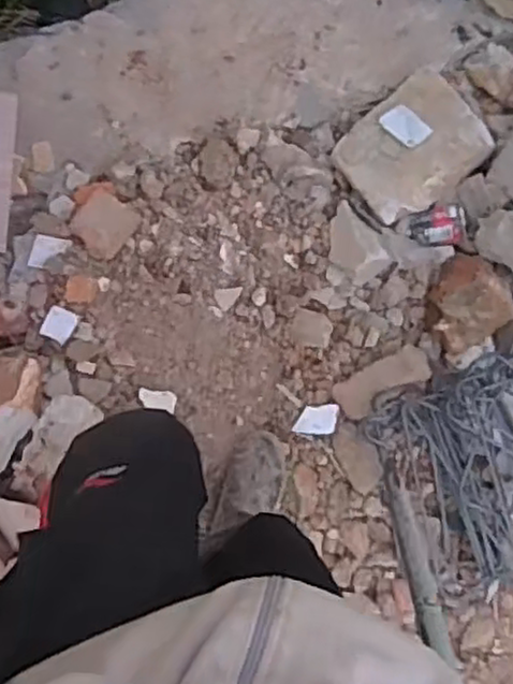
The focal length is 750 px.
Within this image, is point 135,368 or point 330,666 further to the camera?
point 135,368

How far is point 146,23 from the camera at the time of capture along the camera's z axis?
1463mm

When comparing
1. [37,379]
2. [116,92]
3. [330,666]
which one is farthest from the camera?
[116,92]

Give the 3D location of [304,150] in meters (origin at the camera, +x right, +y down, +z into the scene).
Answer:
(0.094, -0.379, 1.447)

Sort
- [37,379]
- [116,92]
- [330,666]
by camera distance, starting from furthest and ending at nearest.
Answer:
[116,92]
[37,379]
[330,666]

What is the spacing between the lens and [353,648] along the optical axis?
458 mm

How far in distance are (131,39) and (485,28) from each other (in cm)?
72.0

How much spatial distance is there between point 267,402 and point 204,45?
28.28 inches

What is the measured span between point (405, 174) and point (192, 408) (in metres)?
0.59

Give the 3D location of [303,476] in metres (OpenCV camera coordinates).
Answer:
(0.087, 0.242, 1.414)

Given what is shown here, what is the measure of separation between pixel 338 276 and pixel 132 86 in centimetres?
55.9

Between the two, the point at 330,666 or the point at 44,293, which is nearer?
the point at 330,666

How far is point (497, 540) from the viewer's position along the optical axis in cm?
141.5

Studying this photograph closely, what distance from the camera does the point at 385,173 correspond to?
1381 millimetres

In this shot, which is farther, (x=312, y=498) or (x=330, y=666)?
(x=312, y=498)

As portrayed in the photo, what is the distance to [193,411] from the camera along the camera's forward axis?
1445 millimetres

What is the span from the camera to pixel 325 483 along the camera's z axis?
142.7cm

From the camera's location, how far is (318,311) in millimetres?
1433

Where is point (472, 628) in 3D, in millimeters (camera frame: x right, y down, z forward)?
(402, 524, 1439)

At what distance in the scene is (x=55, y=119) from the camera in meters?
1.46

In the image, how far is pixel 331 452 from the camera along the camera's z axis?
1.43m

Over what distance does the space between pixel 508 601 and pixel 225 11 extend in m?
1.27

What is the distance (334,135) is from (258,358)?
47.4cm
